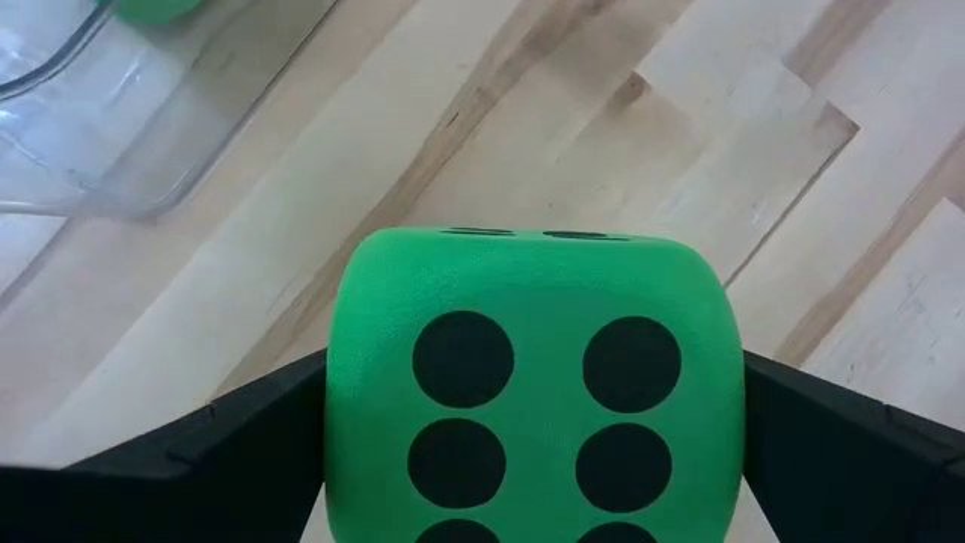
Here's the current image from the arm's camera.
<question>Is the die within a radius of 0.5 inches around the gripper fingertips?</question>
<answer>no</answer>
